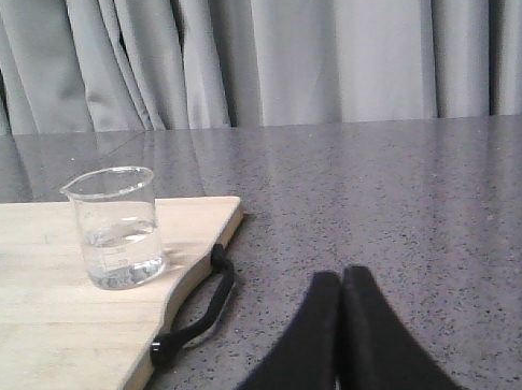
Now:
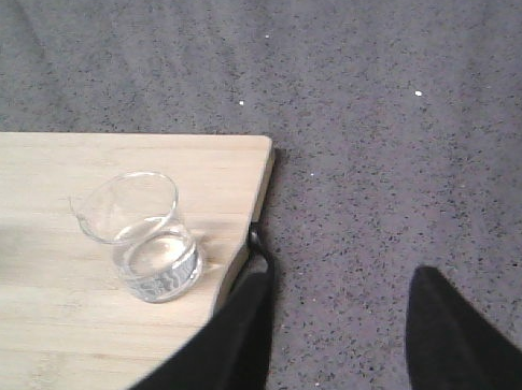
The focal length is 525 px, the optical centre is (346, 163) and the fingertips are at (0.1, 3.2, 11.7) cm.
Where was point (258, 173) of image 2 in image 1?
[226, 215]
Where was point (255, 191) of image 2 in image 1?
[222, 225]
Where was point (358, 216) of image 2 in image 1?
[317, 247]
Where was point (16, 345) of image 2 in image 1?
out of view
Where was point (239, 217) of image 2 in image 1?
[205, 239]
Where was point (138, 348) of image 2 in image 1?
[93, 317]
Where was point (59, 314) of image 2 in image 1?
[19, 301]
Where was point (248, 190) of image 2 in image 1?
[215, 224]
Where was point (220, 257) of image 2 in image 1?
[183, 261]
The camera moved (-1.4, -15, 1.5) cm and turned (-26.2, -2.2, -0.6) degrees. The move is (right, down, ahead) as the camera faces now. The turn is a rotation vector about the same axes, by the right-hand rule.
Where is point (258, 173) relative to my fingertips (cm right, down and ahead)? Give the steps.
Match in image 1: (226, 215)
Lens distortion: small
Corrected for the turn = (226, 215) rotated by (26.2, 2.2, 0.6) degrees = (241, -34)
Shift in y = -34 - 173 = -207 px
Pixels from centre = -34 - 163 = -197 px
Depth = (focal length · move down - pixels from centre · move ahead) / shift = (525 · (-15) - (-197) · 1.5) / (-207) = (-7875 - (-295.5)) / (-207) = -7579.5 / (-207) = 36.6 cm
Right of the camera = (x - centre x) · depth / focal length = (258 - 346) · 36.6 / 525 = -6.1 cm
Down from the camera = (y - centre y) · depth / focal length = (173 - 163) · 36.6 / 525 = 0.7 cm
From the fingertips = (right, down, depth) - fingertips = (-6.1, 0.7, 36.6) - (0.1, 3.2, 11.7) = (-6.2, -2.5, 24.9) cm
If I closed now, would that point be between the fingertips? no
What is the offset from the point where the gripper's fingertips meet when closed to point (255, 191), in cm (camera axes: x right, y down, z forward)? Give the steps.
Match in image 1: (222, 225)
Lens distortion: small
Corrected for the turn = (222, 225) rotated by (26.2, 2.2, 0.6) degrees = (238, -23)
Shift in y = -23 - 191 = -214 px
Pixels from centre = -23 - 163 = -186 px
Depth = (focal length · move down - pixels from centre · move ahead) / shift = (525 · (-15) - (-186) · 1.5) / (-214) = (-7875 - (-279)) / (-214) = -7596 / (-214) = 35.5 cm
Right of the camera = (x - centre x) · depth / focal length = (255 - 346) · 35.5 / 525 = -6.2 cm
Down from the camera = (y - centre y) · depth / focal length = (191 - 163) · 35.5 / 525 = 1.9 cm
From the fingertips = (right, down, depth) - fingertips = (-6.2, 1.9, 35.5) - (0.1, 3.2, 11.7) = (-6.3, -1.3, 23.8) cm
If I closed now, would that point be between the fingertips? no
